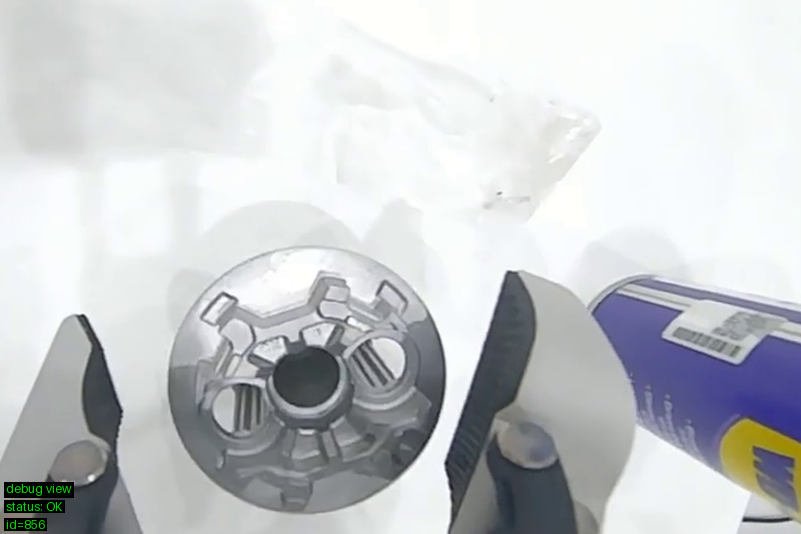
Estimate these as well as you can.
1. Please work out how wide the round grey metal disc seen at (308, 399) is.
Something like 5.4cm.
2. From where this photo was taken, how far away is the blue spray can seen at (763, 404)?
11.6cm or so.
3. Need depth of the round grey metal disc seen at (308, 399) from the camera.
The depth is 11.4cm.
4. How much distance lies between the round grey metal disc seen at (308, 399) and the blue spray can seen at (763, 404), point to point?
That's roughly 9.4cm.
